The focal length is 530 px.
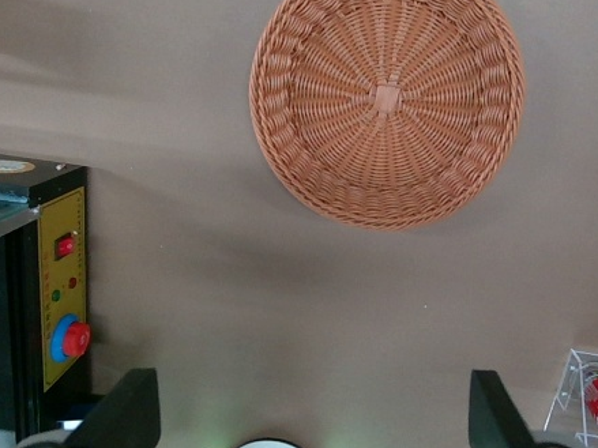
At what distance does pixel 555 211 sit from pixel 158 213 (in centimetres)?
49.1

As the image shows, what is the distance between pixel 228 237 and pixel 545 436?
0.510 metres

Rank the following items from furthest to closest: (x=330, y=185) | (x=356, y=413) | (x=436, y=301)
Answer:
(x=356, y=413), (x=436, y=301), (x=330, y=185)

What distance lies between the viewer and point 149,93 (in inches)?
25.22

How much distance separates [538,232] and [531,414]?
266mm

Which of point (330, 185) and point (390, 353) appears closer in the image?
point (330, 185)

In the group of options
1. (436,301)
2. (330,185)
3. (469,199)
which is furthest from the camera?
(436,301)

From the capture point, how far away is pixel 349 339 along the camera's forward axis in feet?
2.309

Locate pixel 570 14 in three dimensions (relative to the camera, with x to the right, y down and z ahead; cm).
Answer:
(30.0, -23.3, 54.8)

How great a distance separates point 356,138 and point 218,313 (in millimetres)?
297

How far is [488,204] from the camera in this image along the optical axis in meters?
0.624

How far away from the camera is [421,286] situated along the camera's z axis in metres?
0.668

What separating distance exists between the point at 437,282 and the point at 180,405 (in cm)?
39.9

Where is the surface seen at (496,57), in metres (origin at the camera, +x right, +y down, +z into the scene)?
(0.211, -0.178, 0.539)

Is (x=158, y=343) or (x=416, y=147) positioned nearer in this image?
(x=416, y=147)

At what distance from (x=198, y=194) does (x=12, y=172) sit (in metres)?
0.198

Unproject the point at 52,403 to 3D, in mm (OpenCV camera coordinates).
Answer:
(-291, 214, 669)

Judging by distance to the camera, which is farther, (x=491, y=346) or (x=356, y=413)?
(x=356, y=413)

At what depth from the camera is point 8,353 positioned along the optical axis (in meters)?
0.610

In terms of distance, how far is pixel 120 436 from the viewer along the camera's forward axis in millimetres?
131

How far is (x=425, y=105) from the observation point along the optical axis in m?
0.590

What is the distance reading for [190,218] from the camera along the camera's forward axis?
68.1cm

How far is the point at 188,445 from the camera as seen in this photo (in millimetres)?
786
